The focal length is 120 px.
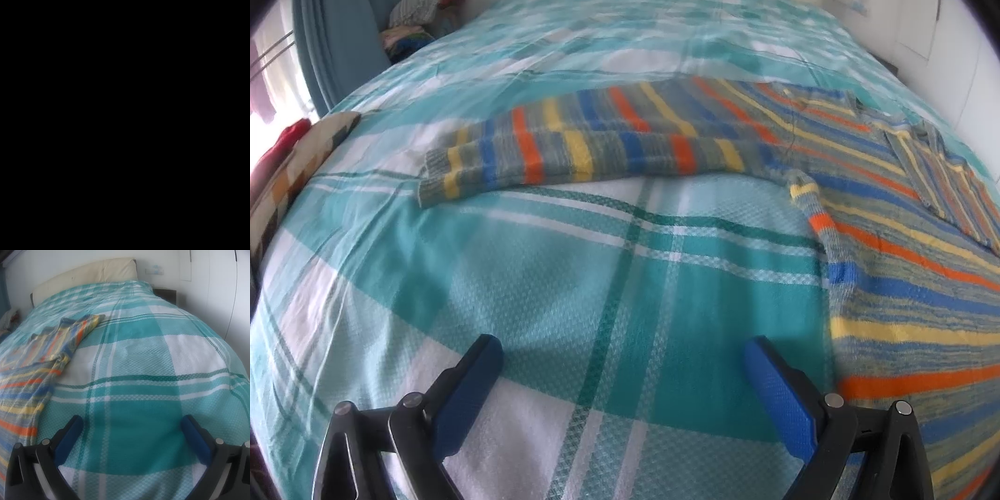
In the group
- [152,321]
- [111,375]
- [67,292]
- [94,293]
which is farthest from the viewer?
[67,292]

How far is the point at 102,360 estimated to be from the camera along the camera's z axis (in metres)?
0.15

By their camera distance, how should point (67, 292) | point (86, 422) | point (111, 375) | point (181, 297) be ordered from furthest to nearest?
point (181, 297)
point (67, 292)
point (111, 375)
point (86, 422)

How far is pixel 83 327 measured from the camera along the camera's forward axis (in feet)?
0.72

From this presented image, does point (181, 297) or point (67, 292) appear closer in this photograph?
point (67, 292)

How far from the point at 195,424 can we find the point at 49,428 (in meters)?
0.13

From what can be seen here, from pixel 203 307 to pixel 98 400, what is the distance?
1358mm

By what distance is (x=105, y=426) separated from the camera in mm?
90

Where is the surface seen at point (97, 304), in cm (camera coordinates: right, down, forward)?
(-12.2, -30.6, 43.8)

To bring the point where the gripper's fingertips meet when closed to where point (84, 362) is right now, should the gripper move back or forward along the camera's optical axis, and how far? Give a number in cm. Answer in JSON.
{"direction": "forward", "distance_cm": 2.7}

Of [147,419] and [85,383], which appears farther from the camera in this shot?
[85,383]

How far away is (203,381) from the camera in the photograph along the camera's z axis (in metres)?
0.10

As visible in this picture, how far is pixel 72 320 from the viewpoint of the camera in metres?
0.28

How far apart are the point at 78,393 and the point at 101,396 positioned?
28mm

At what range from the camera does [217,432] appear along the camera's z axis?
0.215 ft

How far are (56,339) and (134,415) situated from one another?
0.811 ft

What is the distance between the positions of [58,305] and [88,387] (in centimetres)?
142.5

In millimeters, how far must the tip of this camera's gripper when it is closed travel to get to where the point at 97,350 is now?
102

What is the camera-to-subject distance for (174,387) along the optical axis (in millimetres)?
102

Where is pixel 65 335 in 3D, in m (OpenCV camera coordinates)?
(-0.132, -0.088, 0.229)

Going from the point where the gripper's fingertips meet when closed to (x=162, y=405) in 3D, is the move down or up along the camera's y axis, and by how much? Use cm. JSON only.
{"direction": "up", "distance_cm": 1.8}

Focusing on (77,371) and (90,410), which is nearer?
(90,410)

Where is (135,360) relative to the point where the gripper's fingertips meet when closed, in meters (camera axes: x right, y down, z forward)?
(0.004, -0.060, 0.007)

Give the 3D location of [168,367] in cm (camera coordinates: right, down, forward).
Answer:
(4.6, -0.9, 12.0)

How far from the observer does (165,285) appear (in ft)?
4.24

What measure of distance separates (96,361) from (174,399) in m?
0.10

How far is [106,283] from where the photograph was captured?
1085 millimetres
